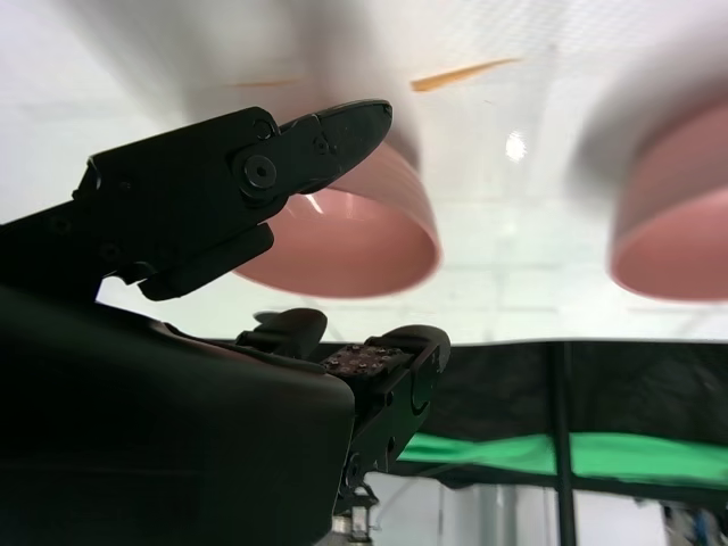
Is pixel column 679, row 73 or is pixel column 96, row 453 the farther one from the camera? pixel column 679, row 73
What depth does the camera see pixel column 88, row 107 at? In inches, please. 8.8 in
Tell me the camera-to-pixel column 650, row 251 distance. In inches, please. 8.7 in
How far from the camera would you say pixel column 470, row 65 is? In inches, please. 7.3 in
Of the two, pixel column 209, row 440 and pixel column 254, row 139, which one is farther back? pixel column 254, row 139
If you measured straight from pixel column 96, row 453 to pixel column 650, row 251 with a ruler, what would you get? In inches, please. 9.6 in
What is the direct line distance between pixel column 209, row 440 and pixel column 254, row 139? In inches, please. 2.3 in
